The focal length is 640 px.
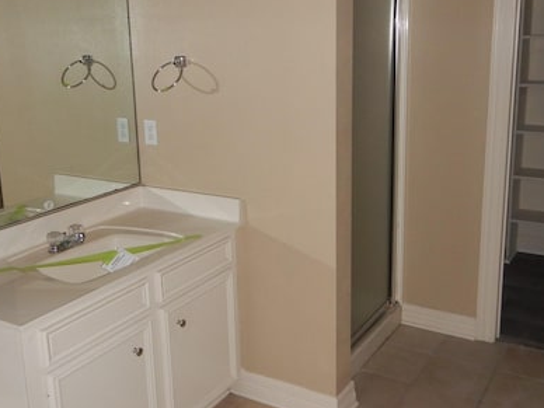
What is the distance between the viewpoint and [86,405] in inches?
80.7

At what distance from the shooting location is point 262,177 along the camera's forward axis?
256 centimetres

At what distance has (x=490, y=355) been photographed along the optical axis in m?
3.16

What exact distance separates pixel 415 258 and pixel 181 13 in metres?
1.78

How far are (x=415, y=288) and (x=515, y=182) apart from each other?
157cm

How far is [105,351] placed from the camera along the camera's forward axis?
209 cm

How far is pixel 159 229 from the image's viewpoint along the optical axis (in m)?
2.58

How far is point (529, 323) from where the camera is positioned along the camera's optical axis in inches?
137

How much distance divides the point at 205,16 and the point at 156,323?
47.1 inches

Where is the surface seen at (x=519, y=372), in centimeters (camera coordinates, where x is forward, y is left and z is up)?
(300, -116, -79)

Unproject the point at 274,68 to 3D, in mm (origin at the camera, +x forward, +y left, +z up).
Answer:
(2414, -9, 519)

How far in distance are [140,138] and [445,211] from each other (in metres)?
1.56

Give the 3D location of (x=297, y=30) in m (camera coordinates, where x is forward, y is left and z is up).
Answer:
(2.33, -0.10, 0.64)

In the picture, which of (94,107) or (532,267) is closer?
(94,107)

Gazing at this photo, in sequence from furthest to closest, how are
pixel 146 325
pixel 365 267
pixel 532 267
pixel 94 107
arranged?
pixel 532 267 > pixel 365 267 > pixel 94 107 > pixel 146 325

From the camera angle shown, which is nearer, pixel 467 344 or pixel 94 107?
pixel 94 107

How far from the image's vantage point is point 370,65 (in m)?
2.93

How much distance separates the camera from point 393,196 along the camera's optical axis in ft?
11.0

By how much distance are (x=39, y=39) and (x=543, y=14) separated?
3.27m

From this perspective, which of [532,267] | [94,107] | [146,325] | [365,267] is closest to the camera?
[146,325]

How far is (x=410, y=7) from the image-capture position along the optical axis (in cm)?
309

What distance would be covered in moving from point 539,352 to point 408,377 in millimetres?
715

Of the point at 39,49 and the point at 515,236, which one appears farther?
the point at 515,236
